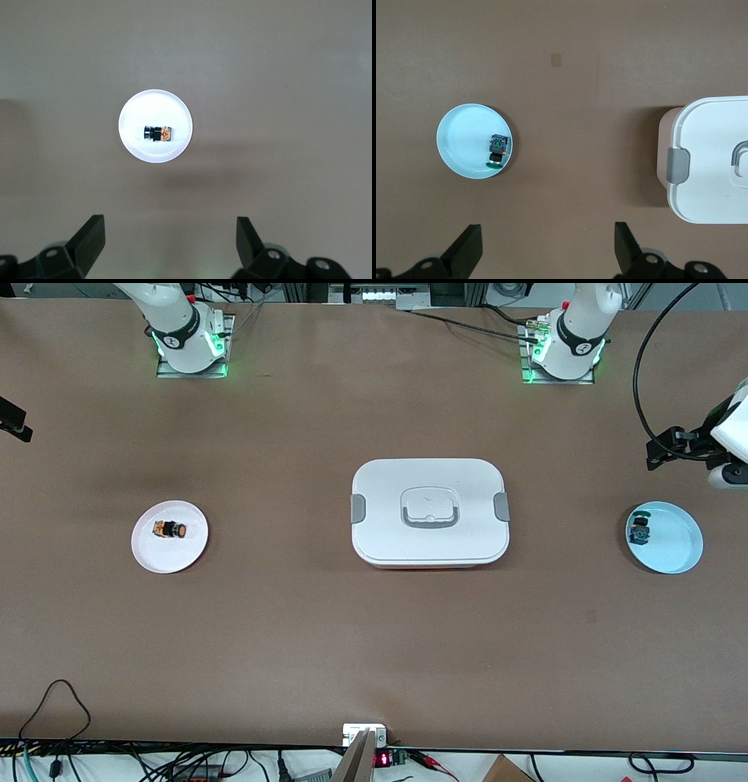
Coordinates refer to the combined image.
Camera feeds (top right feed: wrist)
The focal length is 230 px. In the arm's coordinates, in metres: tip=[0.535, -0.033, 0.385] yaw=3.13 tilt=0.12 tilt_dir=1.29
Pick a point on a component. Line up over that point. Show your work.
Component: at (497, 150)
Spot straight below the gripper: (564, 135)
Error right in the image ≈ -0.157 m
Error up in the image ≈ -0.027 m
Image right, in the arm's axes = (cos(yaw), sin(yaw)) = (cos(3.13), sin(3.13)) = (-1.000, 0.012)
Image up, in the arm's axes = (-sin(yaw), cos(yaw)) = (-0.012, -1.000)
Move = error right · image right + error up · image up = -0.157 · (-1.000, 0.012) + (-0.027) · (-0.012, -1.000) = (0.157, 0.025) m
Target = tip + move = (0.535, -0.033) + (0.157, 0.025) = (0.692, -0.008) m
Distance to move = √(0.157² + 0.025²) = 0.159 m
Lined up before the move (within 0.02 m)? 0.159 ≥ 0.02, so no
